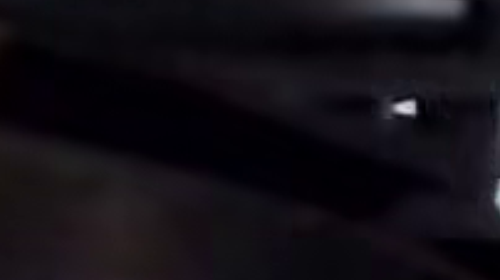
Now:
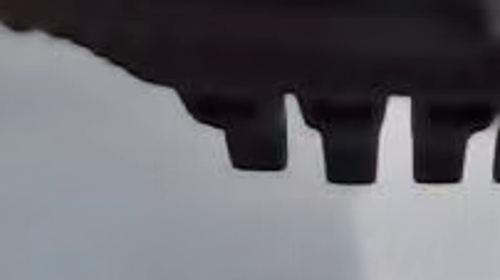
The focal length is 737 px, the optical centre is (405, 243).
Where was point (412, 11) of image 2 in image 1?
on the gripper
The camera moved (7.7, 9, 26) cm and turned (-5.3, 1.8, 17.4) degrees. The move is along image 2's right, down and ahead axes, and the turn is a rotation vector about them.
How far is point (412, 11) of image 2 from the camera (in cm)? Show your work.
In image 1: it moves with the camera, so can't triangulate
Depth by eye ≈ 4.6 cm
